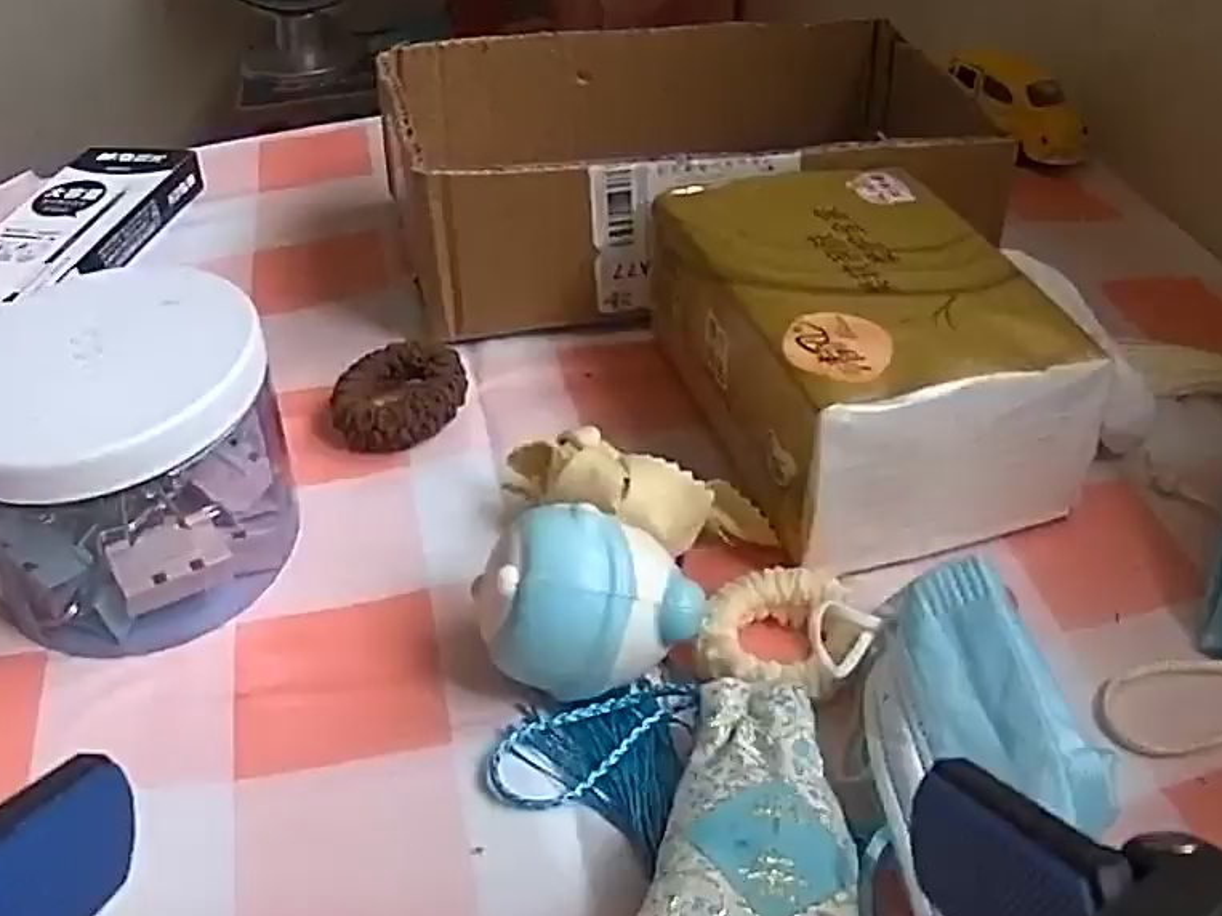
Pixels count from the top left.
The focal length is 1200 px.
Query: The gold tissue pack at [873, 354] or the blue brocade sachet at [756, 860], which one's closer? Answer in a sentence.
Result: When the blue brocade sachet at [756, 860] and the gold tissue pack at [873, 354] are compared by distance to the camera, the closer is the blue brocade sachet.
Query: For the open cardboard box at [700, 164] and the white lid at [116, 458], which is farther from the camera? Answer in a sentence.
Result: Between the open cardboard box at [700, 164] and the white lid at [116, 458], the object deeper in the scene is the open cardboard box.
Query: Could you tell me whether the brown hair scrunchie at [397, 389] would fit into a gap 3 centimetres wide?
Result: No
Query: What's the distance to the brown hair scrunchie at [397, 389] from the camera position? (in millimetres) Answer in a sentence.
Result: The estimated depth of the brown hair scrunchie at [397, 389] from the camera is 397 millimetres.
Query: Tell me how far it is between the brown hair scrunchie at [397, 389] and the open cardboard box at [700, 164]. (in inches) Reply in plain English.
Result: Straight-line distance, the brown hair scrunchie at [397, 389] to the open cardboard box at [700, 164]: 5.0 inches.
